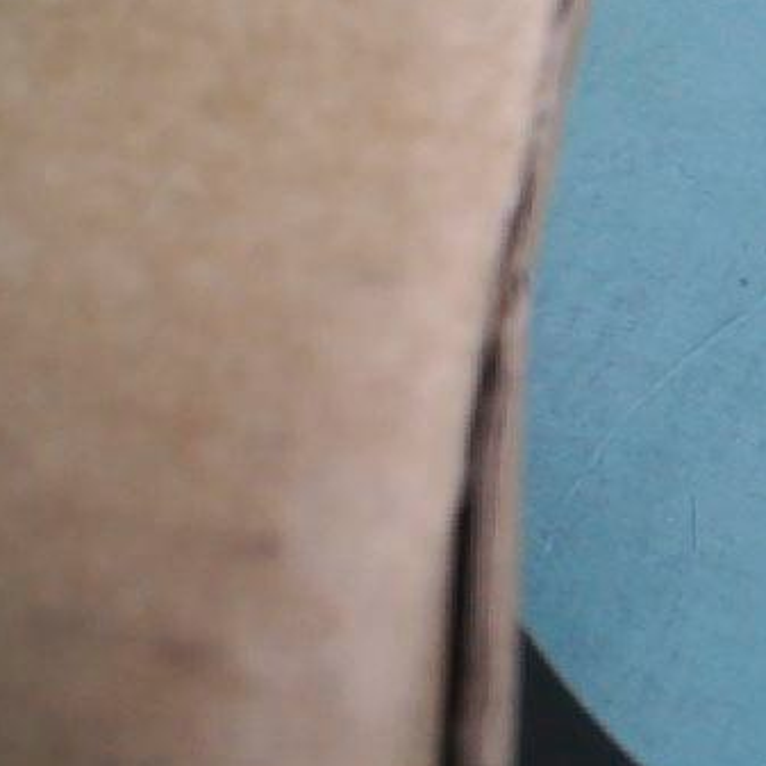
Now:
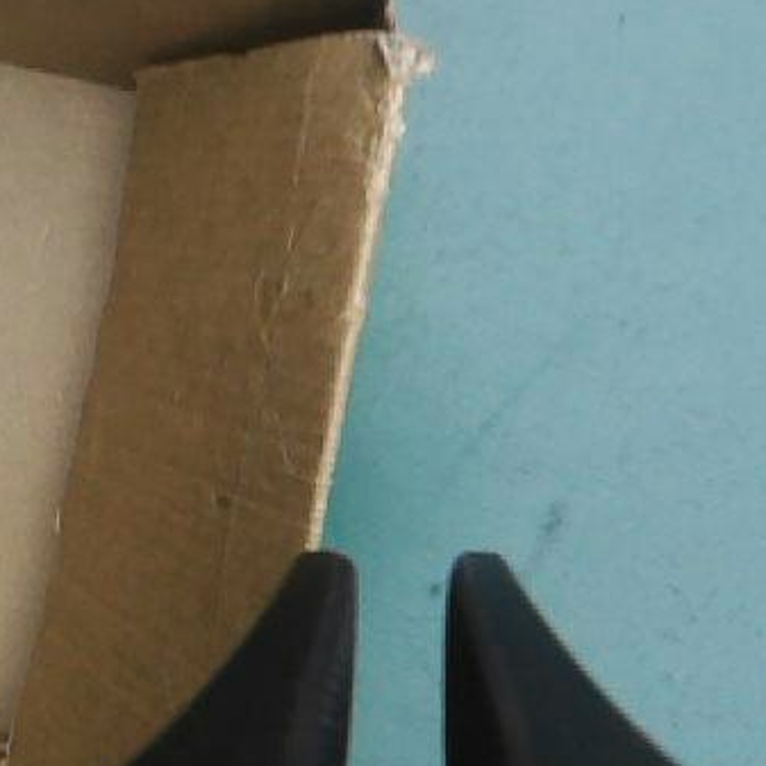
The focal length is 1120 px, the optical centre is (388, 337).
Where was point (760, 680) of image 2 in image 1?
out of view
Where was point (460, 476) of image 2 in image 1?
out of view
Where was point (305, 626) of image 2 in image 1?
on the gripper
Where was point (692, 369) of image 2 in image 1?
out of view
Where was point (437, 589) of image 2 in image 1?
out of view
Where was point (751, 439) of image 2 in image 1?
out of view
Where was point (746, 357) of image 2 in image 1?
out of view
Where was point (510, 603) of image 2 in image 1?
on the gripper
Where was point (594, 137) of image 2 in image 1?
out of view
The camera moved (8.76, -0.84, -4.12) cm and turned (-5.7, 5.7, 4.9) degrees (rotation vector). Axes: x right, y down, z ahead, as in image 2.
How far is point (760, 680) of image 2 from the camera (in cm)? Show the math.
Match in image 1: out of view, so can't triangulate
Estimated depth ≈ 31.2 cm
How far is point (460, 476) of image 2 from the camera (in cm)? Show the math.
Match in image 1: out of view, so can't triangulate
Estimated depth ≈ 30.5 cm
